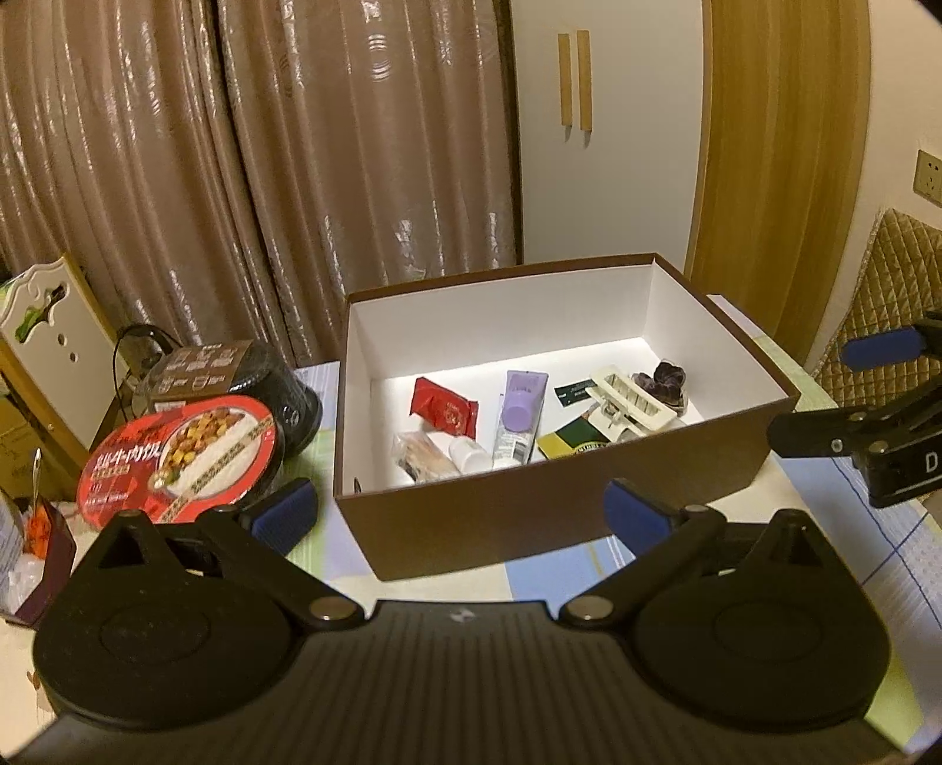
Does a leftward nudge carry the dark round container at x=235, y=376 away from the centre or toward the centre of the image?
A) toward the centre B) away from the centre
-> B) away from the centre
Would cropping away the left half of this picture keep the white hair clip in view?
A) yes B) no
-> A) yes
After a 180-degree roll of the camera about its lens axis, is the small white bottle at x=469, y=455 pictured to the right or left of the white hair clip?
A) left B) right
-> B) right
